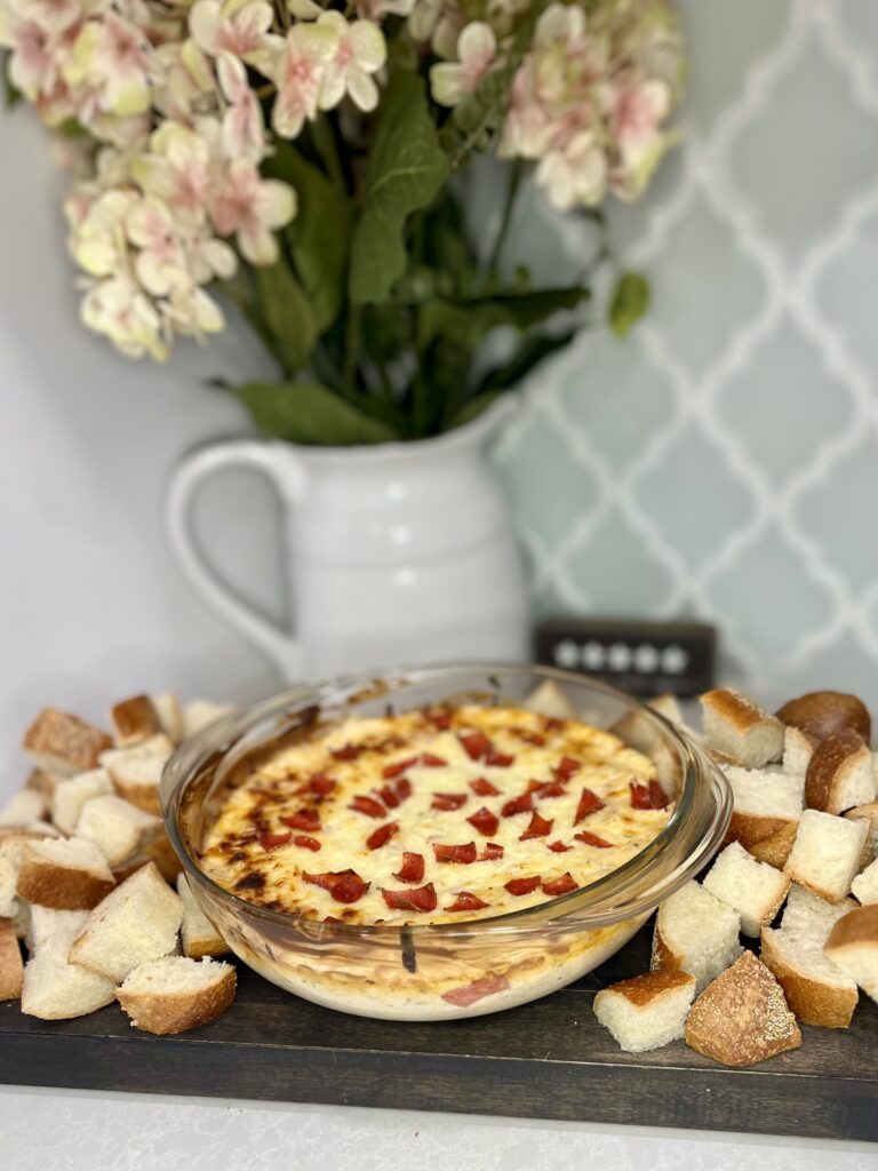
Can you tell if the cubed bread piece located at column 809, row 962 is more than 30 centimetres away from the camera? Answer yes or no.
Yes
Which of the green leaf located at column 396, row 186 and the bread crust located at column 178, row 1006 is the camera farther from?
The green leaf
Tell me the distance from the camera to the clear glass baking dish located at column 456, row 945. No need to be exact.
70 centimetres
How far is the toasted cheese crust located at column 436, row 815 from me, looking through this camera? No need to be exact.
83 centimetres
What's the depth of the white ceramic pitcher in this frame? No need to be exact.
101 centimetres
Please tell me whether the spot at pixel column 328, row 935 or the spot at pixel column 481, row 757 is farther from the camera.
The spot at pixel column 481, row 757
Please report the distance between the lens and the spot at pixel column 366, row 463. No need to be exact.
99 centimetres
